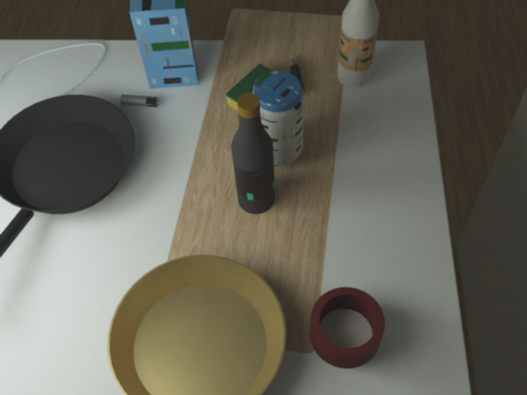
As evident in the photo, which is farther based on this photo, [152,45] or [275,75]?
[152,45]

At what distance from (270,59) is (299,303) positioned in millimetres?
493

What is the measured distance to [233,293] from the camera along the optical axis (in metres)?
0.940

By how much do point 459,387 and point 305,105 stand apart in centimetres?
53.4

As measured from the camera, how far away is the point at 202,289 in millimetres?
946

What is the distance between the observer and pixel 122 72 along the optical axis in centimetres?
120.1

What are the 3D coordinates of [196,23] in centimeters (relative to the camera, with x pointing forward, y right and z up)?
(245.3, -25.5, 66.1)

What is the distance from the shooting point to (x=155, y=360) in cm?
88.9

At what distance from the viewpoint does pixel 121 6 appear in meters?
2.520

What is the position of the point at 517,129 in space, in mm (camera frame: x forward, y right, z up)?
(1376, 541, 145)

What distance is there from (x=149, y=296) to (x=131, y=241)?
11.2cm

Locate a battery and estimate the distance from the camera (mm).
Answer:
(139,100), 1138 mm

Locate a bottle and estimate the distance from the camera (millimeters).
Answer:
(253, 158), 899 millimeters

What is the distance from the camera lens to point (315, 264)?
966mm

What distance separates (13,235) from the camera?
3.144ft

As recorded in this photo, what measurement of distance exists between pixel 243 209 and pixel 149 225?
0.150 m

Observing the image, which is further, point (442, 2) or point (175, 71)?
point (442, 2)

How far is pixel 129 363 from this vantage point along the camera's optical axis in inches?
34.59

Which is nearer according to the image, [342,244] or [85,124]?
[342,244]
